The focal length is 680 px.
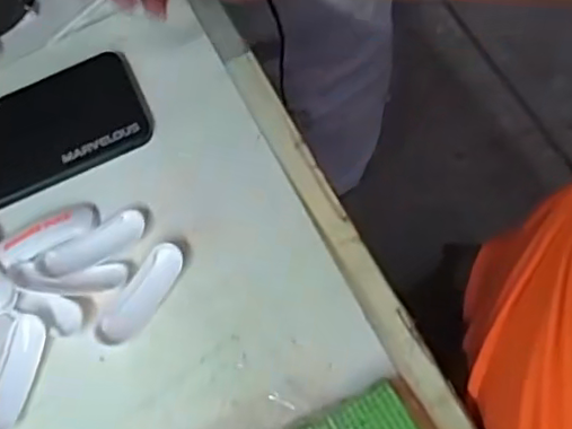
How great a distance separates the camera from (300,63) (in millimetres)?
904

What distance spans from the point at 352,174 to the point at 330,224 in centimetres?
73.8

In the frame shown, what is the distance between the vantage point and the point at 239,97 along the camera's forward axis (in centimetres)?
45.7

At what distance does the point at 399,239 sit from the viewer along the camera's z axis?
1.157 meters

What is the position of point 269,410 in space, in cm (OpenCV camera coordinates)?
(-1.0, 11.3, 39.1)

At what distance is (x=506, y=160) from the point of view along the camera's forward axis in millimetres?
1240

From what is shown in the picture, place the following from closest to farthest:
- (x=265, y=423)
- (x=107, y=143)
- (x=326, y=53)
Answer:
(x=265, y=423) → (x=107, y=143) → (x=326, y=53)

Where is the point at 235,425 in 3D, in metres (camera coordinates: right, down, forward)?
(-0.029, 0.121, 0.388)

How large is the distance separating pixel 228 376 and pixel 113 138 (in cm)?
17.1

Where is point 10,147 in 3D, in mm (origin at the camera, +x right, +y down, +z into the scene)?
(-184, -45, 444)

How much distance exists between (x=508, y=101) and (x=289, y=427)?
0.998 m

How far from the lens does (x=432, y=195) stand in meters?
1.203

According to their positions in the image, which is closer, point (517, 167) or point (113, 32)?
point (113, 32)

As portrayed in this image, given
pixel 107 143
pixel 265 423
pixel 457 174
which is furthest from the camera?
pixel 457 174

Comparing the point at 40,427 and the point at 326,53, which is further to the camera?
the point at 326,53

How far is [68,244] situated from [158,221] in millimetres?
58

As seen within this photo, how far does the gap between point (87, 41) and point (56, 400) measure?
0.249 metres

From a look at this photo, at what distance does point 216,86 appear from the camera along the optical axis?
46.6 centimetres

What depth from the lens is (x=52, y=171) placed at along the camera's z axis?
438 mm

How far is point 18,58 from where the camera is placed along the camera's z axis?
0.479m

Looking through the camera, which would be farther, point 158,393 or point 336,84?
point 336,84

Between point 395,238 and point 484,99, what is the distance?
1.029ft

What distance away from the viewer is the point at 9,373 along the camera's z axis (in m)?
0.395
